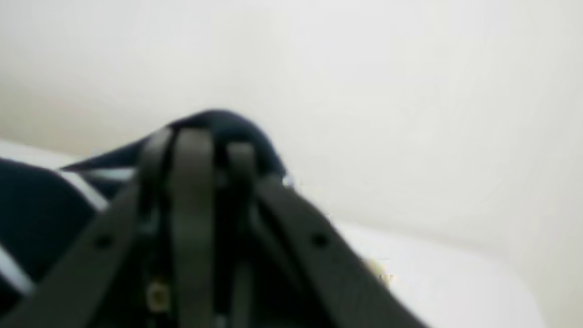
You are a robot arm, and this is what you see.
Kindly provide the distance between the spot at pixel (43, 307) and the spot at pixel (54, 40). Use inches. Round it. Approx. 19 inches
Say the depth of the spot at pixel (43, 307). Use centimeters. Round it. Approx. 6 centimeters
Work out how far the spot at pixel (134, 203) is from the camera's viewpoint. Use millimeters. Approx. 91 millimeters
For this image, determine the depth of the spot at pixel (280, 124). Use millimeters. Approx. 573 millimeters
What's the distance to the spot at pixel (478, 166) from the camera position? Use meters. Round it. Approx. 0.63 meters
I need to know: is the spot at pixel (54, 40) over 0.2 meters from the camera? Yes
